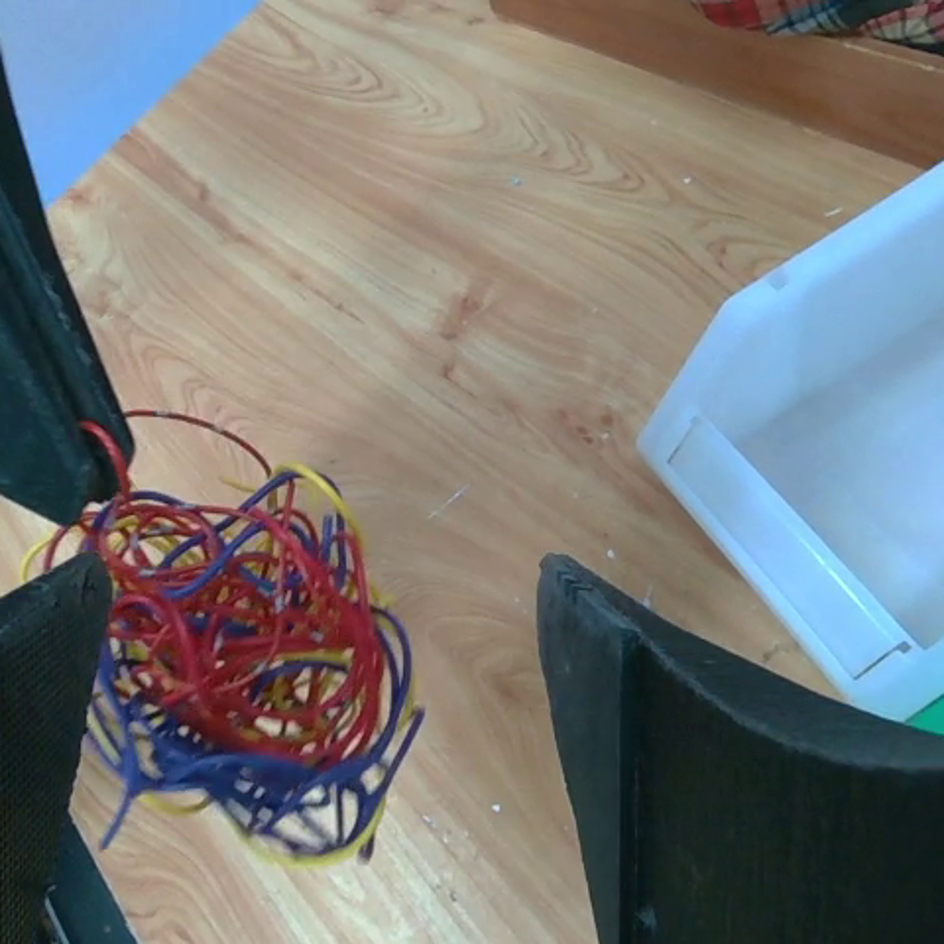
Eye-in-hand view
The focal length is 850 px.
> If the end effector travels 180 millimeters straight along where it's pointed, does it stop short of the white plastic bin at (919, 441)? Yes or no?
No.
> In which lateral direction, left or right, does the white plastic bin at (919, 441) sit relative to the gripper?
The answer is right.
